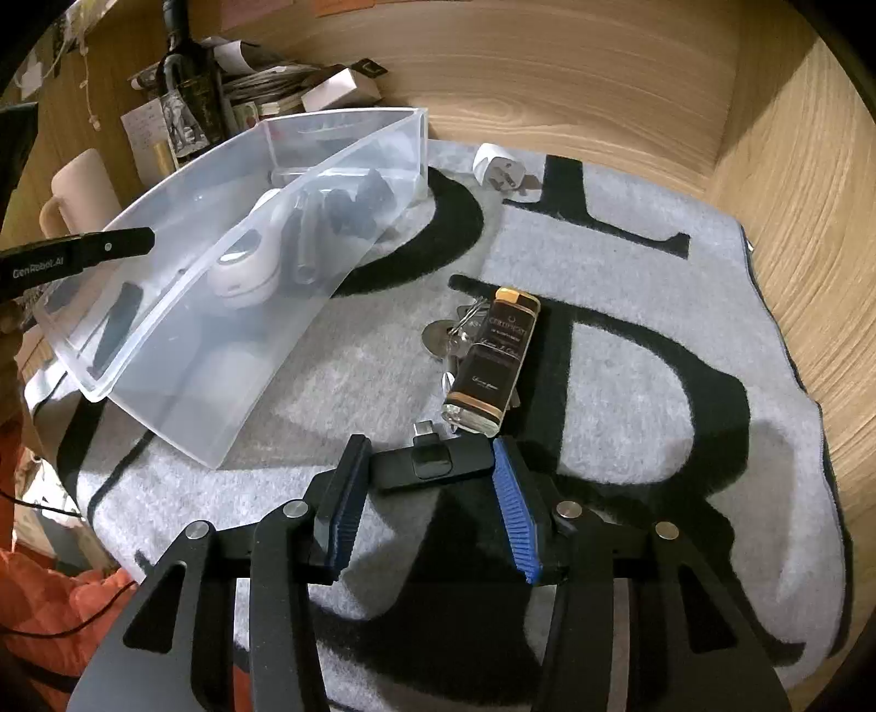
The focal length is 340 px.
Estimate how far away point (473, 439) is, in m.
0.121
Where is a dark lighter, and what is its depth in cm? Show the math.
Position in the image: (493, 362)
Endpoints: (467, 351), (520, 370)
Size in pixels = sqrt((520 - 467)^2 + (370 - 351)^2) = 56 px
True size ≈ 2.3 cm
Depth = focal length * true size / size in pixels = 340 * 2.3 / 56 = 14.0 cm
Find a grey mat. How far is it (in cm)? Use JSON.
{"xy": [629, 262], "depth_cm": 20.1}
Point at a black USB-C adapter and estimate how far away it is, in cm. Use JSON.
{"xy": [432, 463], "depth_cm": 11.7}
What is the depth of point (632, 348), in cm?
15.5
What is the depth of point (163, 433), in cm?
8.8
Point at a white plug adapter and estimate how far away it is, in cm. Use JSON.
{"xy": [496, 170], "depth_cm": 24.6}
